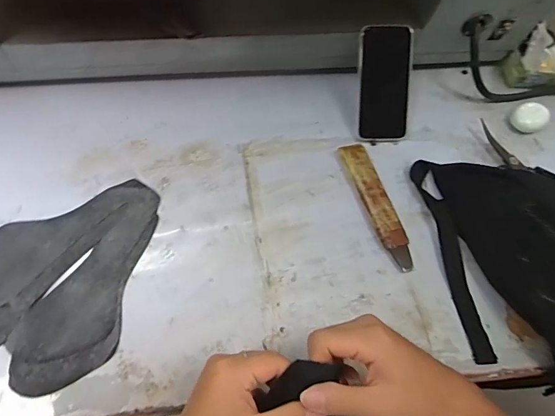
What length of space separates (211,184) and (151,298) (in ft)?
0.563

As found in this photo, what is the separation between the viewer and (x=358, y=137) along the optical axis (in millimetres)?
611

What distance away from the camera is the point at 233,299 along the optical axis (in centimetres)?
48.9

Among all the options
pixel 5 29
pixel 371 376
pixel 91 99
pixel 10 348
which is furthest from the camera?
pixel 91 99

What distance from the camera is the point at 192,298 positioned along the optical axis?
1.575 feet

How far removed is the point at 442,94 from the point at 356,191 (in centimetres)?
23.6

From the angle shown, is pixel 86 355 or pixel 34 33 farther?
pixel 34 33

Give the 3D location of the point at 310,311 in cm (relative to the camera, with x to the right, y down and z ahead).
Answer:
(3.5, 12.4, 49.8)

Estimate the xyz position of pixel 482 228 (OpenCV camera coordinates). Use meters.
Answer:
(0.251, 0.023, 0.544)

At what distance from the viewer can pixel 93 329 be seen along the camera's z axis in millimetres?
437

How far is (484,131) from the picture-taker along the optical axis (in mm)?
634

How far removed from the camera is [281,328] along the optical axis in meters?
0.483

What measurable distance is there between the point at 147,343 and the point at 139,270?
8.7 centimetres

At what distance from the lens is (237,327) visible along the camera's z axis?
0.476m

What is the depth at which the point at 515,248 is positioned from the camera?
520 millimetres

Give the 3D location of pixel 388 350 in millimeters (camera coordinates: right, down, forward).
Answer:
(87, 115, 349)

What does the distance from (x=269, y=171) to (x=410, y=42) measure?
0.277 metres

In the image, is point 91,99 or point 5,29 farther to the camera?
point 91,99

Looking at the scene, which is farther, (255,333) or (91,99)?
(91,99)

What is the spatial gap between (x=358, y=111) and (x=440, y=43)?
0.645 ft

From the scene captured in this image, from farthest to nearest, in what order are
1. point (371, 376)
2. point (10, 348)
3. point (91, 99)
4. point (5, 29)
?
1. point (91, 99)
2. point (5, 29)
3. point (10, 348)
4. point (371, 376)

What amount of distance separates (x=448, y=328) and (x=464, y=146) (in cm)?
27.7

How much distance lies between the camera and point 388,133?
0.618m
